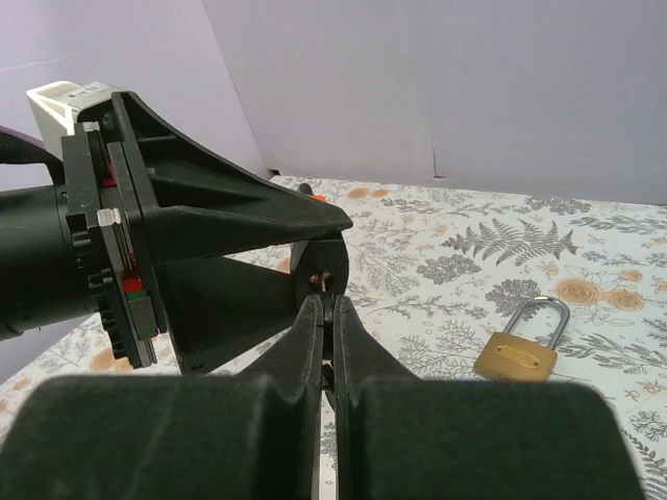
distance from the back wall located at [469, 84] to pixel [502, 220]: 191 mm
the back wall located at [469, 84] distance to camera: 557 mm
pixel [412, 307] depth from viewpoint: 459 mm
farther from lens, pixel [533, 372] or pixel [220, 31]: pixel [220, 31]
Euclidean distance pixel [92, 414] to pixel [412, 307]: 442 mm
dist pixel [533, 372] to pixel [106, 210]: 342 mm
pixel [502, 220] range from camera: 546 mm
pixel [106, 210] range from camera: 131 mm
